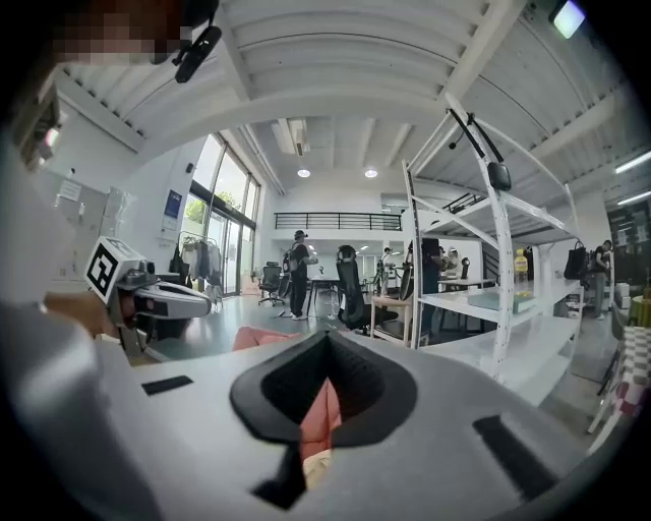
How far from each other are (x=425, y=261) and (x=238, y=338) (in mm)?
1971

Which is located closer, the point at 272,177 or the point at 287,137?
the point at 287,137

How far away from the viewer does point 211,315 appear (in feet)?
8.331

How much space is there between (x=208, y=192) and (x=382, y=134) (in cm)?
622.6

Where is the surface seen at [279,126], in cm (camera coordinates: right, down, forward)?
(-154.0, -412.4, 392.8)

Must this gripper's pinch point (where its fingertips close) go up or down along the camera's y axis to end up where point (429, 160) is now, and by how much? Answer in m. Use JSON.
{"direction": "up", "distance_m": 0.654}

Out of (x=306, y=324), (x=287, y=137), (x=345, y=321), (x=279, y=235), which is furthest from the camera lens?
(x=279, y=235)

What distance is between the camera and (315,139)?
198.96 inches

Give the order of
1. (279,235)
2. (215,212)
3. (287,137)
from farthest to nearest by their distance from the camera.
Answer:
(279,235)
(287,137)
(215,212)

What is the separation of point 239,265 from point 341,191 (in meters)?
5.242

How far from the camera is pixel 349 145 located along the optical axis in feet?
17.902

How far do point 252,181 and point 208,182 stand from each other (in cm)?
259.1

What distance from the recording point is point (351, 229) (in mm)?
6681

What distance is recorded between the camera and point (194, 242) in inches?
98.25

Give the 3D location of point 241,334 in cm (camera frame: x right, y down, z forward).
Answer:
(-46.3, 42.5, 71.1)

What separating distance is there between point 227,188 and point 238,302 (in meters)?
3.404

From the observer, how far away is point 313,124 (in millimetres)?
4330

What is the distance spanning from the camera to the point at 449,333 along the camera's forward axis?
1.705 m

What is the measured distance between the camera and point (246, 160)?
4.377 m

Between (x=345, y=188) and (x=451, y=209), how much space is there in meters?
4.743

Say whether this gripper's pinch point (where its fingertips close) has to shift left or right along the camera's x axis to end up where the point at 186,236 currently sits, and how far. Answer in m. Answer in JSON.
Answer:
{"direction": "left", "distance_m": 2.794}

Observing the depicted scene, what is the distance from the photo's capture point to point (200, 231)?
314.8cm

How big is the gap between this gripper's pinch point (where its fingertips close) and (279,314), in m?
3.248

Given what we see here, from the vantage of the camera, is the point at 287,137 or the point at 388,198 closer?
the point at 287,137

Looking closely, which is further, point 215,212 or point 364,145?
point 364,145

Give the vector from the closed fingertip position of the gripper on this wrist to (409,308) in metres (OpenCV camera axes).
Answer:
(0.565, 0.310, 0.835)

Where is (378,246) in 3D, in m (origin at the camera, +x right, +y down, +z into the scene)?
(2.353, -0.407, 6.794)
